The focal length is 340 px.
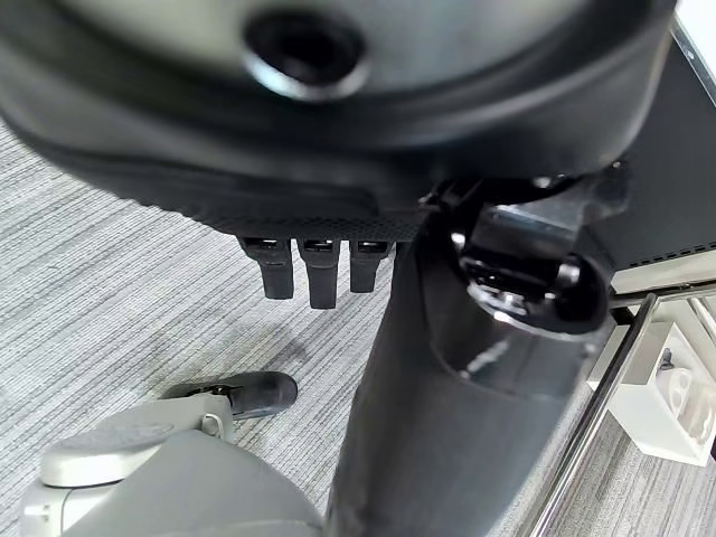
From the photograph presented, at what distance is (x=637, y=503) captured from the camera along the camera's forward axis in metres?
0.915

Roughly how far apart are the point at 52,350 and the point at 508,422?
0.654 m

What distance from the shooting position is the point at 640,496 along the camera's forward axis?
3.034ft

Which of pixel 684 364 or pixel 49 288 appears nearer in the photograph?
pixel 49 288

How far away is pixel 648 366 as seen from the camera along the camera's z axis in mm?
748

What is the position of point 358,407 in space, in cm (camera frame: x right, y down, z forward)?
(-0.4, 3.2, 8.5)

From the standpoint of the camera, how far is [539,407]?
0.060 meters

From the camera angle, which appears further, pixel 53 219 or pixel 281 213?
pixel 53 219

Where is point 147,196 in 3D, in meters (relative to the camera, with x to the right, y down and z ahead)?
(-0.044, -0.016, 0.066)

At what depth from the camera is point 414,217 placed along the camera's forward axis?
0.075 metres

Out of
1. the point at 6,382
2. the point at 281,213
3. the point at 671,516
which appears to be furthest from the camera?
the point at 671,516

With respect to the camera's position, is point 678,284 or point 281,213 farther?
point 678,284

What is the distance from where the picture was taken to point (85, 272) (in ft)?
1.684

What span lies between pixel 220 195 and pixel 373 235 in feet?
0.123

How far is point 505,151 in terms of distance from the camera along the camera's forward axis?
0.179ft

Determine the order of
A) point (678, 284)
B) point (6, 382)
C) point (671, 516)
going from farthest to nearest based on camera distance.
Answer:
point (671, 516)
point (678, 284)
point (6, 382)

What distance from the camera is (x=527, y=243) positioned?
2.47 inches

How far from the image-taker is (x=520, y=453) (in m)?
0.064

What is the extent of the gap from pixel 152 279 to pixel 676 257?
964mm

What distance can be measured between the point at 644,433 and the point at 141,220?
1.229 meters

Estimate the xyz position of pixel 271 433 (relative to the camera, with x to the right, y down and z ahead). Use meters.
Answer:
(-0.178, 0.264, 0.586)

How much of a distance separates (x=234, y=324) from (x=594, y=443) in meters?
0.922

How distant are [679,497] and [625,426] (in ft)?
1.125
